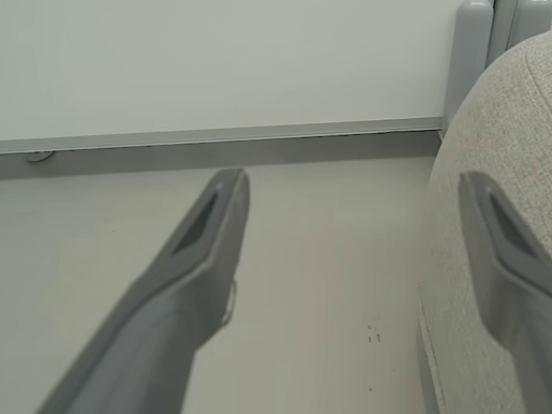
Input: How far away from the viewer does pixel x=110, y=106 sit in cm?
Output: Approximately 64 cm.
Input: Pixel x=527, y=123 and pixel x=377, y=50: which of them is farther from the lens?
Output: Looks like pixel x=377, y=50.
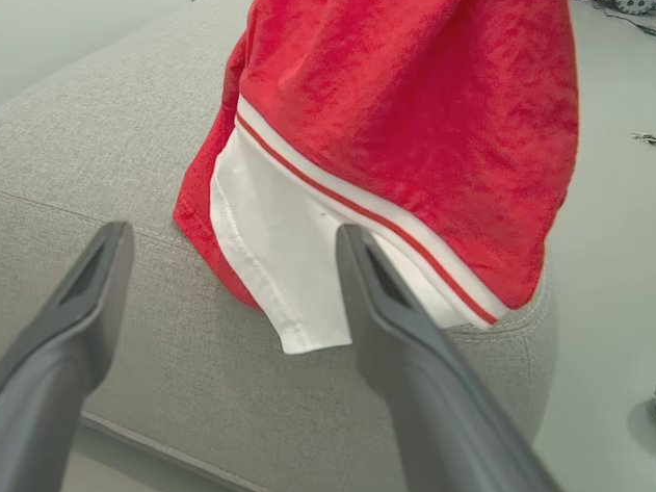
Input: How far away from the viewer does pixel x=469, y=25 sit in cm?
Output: Approximately 20 cm.
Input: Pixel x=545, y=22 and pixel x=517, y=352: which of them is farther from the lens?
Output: Looks like pixel x=517, y=352.
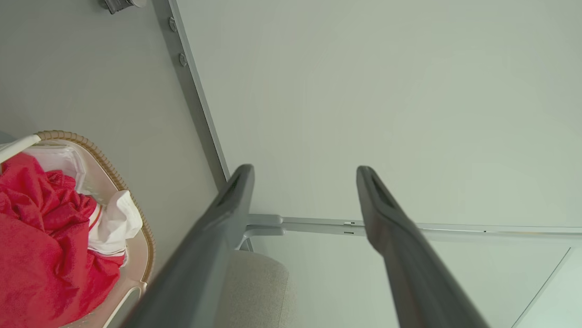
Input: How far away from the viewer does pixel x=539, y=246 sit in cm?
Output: Approximately 80 cm.
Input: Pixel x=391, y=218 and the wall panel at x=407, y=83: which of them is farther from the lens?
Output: Looks like the wall panel at x=407, y=83.
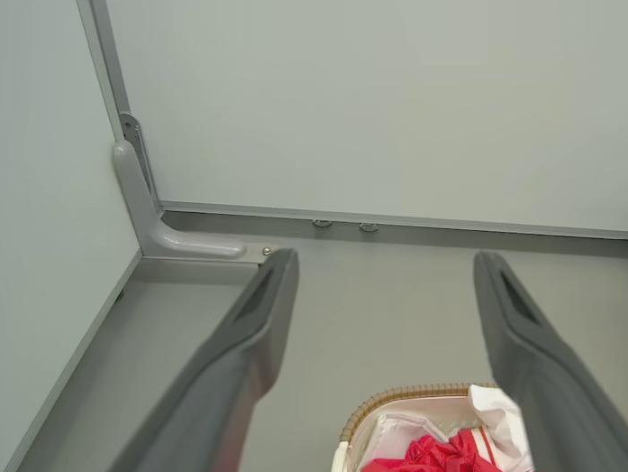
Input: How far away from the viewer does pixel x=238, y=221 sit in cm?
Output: Approximately 91 cm.
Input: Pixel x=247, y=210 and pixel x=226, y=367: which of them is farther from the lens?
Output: Looks like pixel x=247, y=210.
